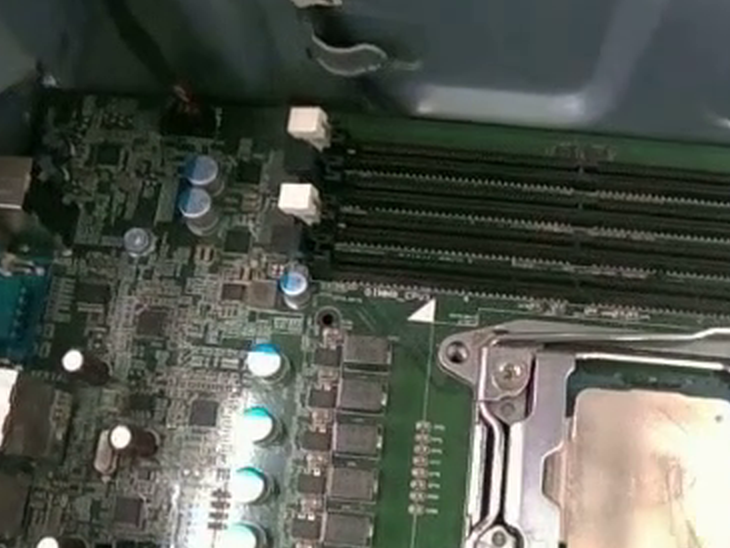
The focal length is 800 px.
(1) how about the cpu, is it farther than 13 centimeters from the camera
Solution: Yes.
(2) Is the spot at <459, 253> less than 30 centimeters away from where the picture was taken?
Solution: Yes.
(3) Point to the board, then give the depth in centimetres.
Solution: <163, 367>, 19.4 centimeters
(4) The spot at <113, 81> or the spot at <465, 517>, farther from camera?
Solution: spot at <113, 81>
